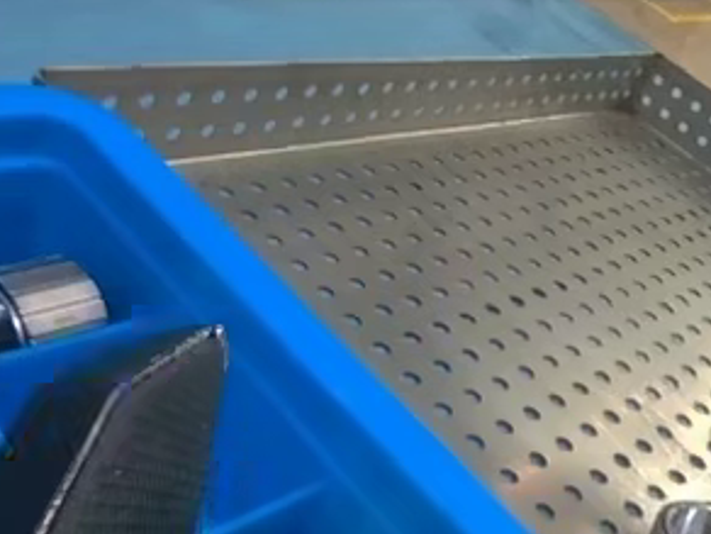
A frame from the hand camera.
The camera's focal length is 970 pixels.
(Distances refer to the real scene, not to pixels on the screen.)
The vector from the spot at pixel (103, 84) to the spot at pixel (682, 510) has a length of 0.22 m.
When the spot at pixel (103, 84) and the spot at pixel (682, 510) are compared by distance to the camera, the closer is the spot at pixel (682, 510).
The additional distance from the camera to the spot at pixel (62, 103), beyond the spot at pixel (42, 498), is 0.18 m.
Given the spot at pixel (349, 405) and the spot at pixel (653, 442), the farther one from the lens is the spot at pixel (653, 442).
As far as I can tell, the spot at pixel (205, 91) is 0.35 m from the camera.
The spot at pixel (205, 91) and the spot at pixel (653, 442) are 0.20 m apart.
The spot at pixel (62, 103) and the spot at pixel (42, 498) are 0.20 m apart.
